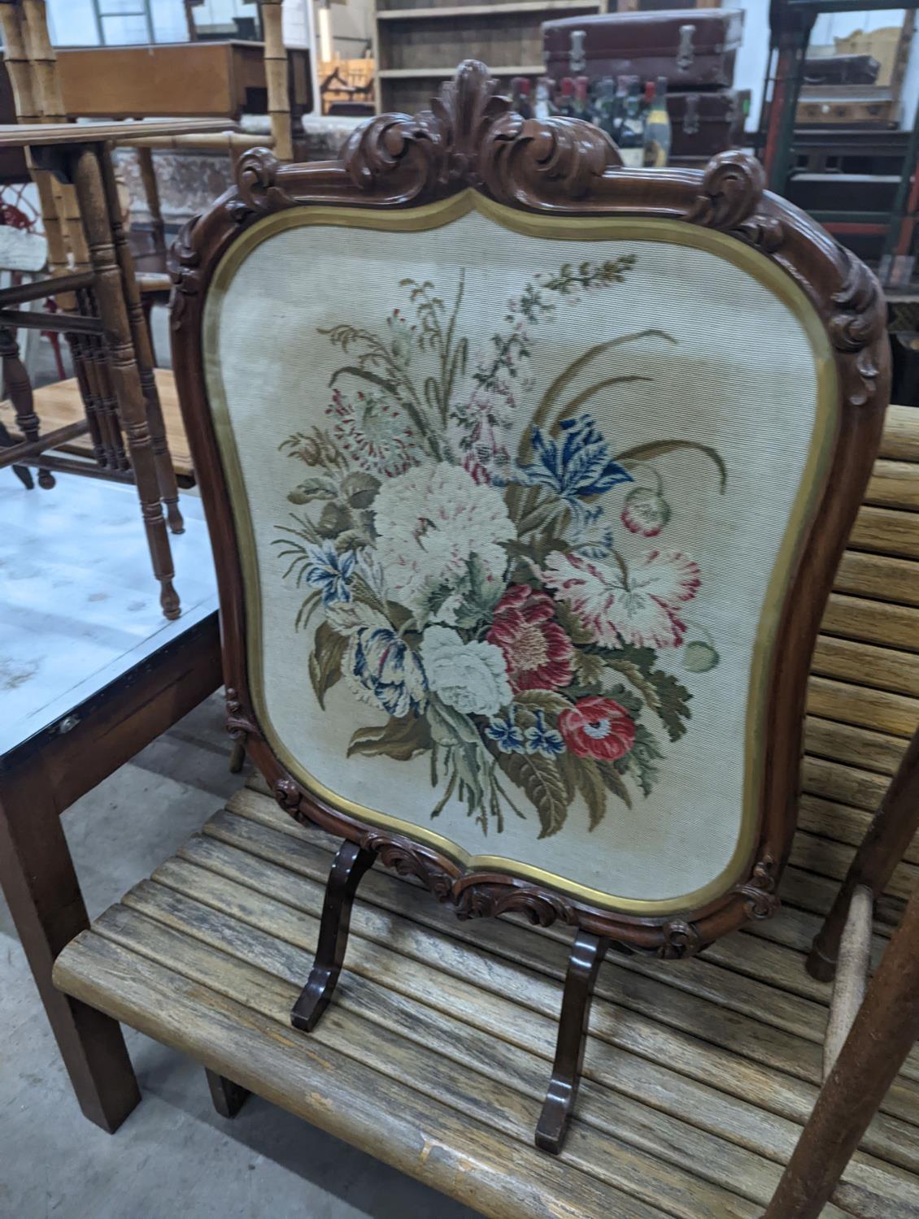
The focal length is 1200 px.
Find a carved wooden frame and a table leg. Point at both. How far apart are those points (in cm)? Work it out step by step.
Carved wooden frame: at (555, 189), depth ~ 88.4 cm
Table leg: at (124, 365), depth ~ 134.4 cm
Offset across the image ~ 44.8 cm
Depth offset = 134.4 - 88.4 = 46.0 cm
Straight-line distance = sqrt(offset across the image**2 + depth offset**2) = sqrt(44.8**2 + 46.0**2) = 64.2 cm
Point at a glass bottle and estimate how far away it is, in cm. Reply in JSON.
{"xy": [658, 129], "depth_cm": 254.5}
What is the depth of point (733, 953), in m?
1.236
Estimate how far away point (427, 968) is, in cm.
125.0
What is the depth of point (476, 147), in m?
0.900
